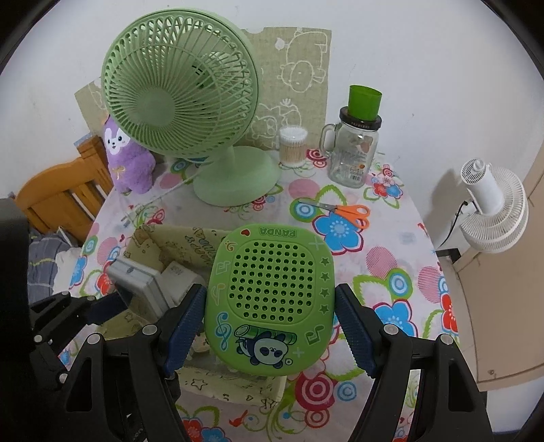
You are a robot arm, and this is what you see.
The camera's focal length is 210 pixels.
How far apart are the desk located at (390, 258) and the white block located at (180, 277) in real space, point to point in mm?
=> Around 305 millimeters, point to point.
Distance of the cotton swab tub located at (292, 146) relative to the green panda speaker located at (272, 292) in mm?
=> Around 330 millimeters.
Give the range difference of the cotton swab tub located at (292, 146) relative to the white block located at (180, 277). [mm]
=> by 130 millimeters
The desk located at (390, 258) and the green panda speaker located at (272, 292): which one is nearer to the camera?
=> The green panda speaker is closer to the camera.
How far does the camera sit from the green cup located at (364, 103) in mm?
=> 246 millimeters from the camera.
